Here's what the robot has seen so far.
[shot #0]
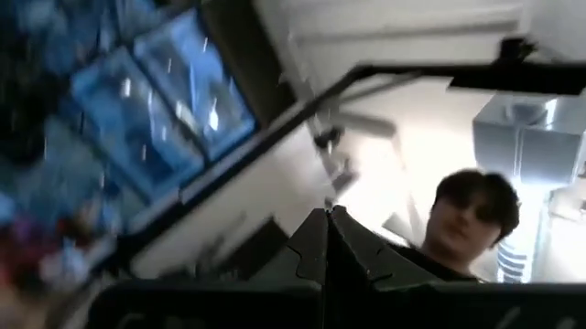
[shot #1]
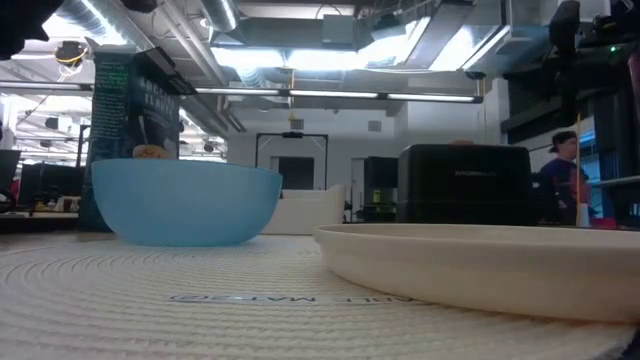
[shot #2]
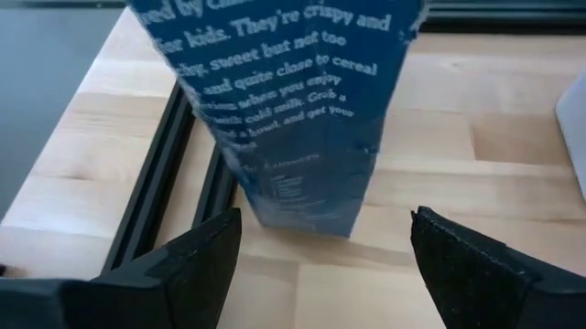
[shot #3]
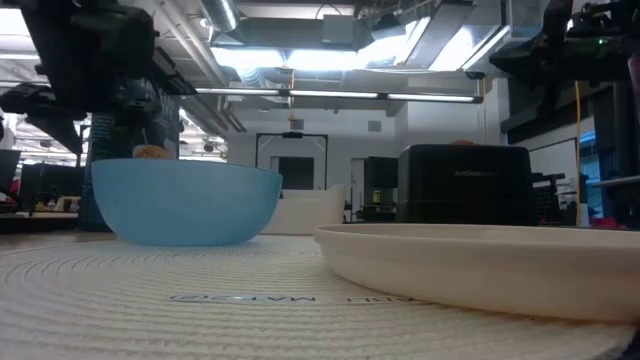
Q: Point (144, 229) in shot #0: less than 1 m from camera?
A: Yes
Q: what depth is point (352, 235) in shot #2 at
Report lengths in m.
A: Around 0.2 m
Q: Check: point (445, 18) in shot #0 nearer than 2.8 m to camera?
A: Yes
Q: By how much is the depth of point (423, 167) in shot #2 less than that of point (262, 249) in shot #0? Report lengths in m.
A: 2.8 m
